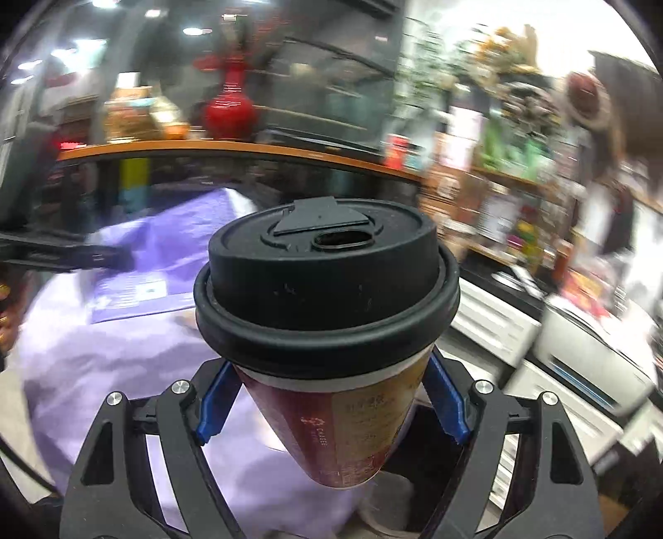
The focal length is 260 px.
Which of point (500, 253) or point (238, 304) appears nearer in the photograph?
point (238, 304)

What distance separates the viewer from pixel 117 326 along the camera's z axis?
273 millimetres

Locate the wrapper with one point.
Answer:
(136, 286)

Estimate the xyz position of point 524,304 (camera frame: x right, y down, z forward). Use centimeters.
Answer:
(51.2, 9.5, 53.3)

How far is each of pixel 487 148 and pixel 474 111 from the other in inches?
12.19

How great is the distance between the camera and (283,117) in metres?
0.977

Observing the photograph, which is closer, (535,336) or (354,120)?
(535,336)

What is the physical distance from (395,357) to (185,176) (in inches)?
84.29

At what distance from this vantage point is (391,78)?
1058 mm

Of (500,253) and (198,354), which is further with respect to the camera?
(500,253)

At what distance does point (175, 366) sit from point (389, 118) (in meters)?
1.464

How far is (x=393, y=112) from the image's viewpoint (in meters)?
1.209

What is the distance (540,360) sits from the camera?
1.547ft

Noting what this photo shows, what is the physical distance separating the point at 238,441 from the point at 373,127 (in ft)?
4.883

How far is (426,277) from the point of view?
0.070m

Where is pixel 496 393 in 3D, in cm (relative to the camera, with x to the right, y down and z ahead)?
(5.7, 4.4, 6.7)

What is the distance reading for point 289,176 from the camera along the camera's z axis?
2055mm

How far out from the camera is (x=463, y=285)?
690mm
